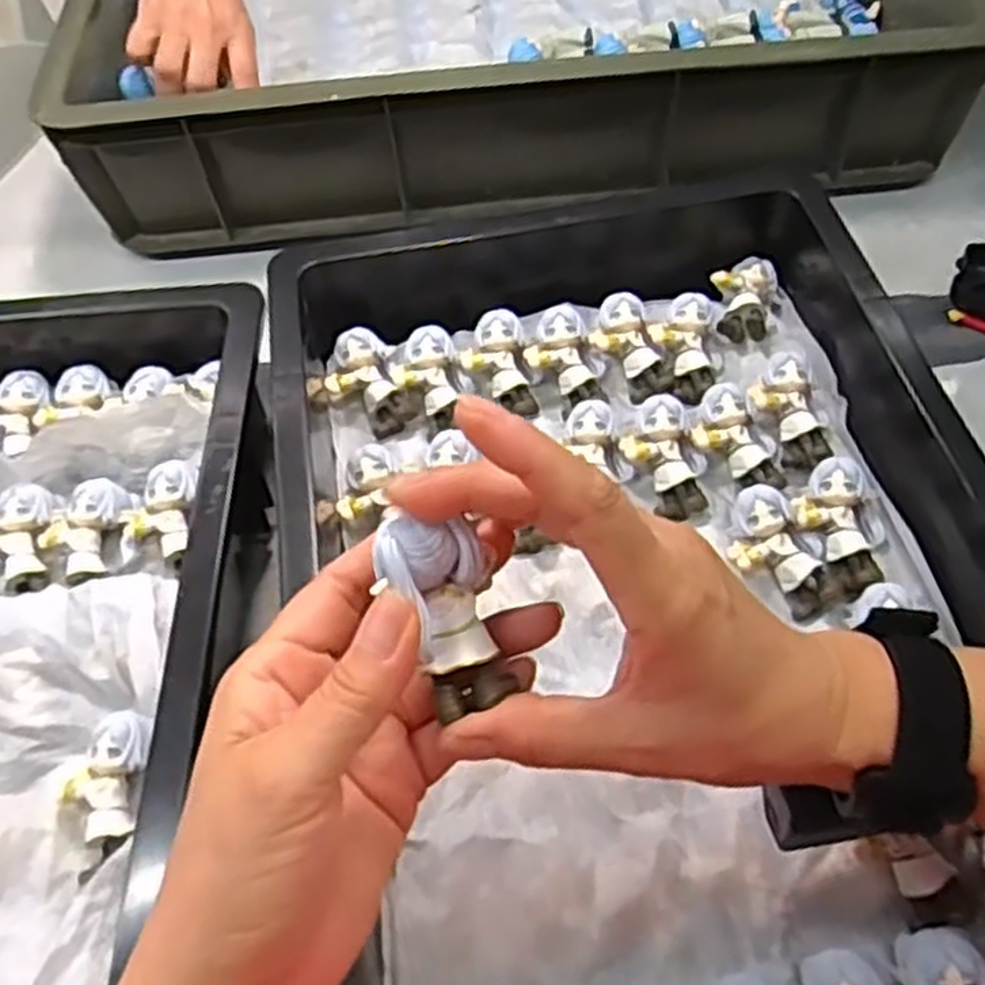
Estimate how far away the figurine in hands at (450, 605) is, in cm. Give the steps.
Edge pixels: (395, 511), (472, 714)
Physical size ≈ 6.5 cm
Size in pixels = √((472 - 395)² + (714 - 511)²) = 217 px
Focal length ≈ 930 px
Distance = focal length · physical size / size in pixels = 930 · 6.5 / 217 = 27.9 cm
